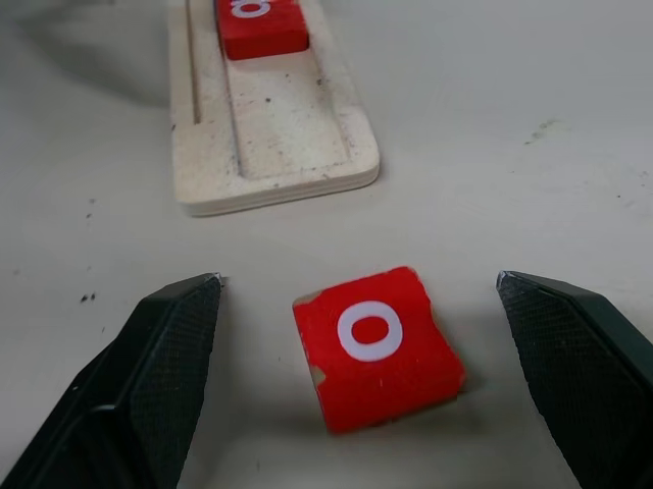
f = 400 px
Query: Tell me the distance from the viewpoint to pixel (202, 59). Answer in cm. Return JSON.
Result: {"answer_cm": 14.2}
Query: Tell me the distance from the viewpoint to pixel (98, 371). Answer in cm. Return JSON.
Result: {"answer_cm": 6.1}
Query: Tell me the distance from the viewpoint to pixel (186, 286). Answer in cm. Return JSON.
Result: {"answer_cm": 8.5}
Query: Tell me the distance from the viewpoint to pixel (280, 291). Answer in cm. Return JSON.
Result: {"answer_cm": 10.1}
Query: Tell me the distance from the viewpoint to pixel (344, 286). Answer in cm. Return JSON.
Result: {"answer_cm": 9.5}
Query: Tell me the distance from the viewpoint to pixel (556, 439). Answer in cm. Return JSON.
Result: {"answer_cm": 7.7}
